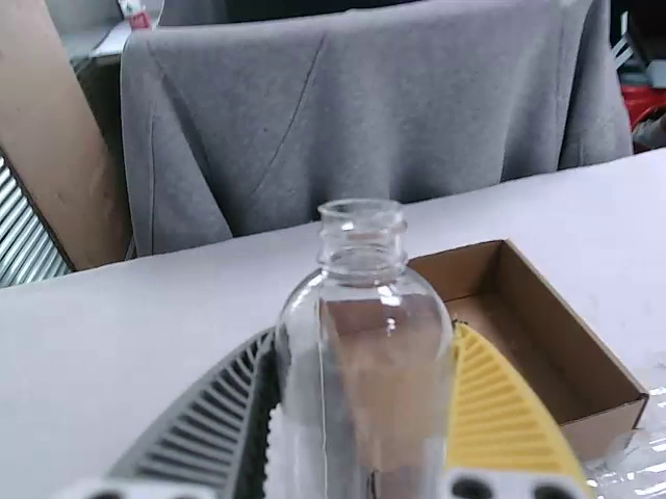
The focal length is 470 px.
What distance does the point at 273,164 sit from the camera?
0.504m

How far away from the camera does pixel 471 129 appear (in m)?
0.500

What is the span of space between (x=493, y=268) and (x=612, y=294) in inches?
3.57

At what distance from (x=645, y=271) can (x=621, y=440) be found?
170mm

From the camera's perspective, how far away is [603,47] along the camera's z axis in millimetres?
472

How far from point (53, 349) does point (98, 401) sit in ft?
0.318

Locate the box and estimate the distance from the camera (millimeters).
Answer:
(531, 322), 355 millimeters

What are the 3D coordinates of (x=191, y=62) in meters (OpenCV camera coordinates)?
(-0.129, -0.170, 0.426)

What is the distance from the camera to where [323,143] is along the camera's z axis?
48.4 cm

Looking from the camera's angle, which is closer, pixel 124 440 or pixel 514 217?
pixel 124 440

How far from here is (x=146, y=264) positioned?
1.697 ft

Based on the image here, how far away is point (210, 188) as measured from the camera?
520mm

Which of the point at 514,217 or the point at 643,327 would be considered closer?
the point at 643,327

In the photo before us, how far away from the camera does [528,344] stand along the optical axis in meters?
0.353

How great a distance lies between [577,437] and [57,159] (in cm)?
113.8

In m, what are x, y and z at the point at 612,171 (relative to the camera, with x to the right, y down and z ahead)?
(0.306, -0.088, 0.520)

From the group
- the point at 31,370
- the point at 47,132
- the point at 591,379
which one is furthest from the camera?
the point at 47,132

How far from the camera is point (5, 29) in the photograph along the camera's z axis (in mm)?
928
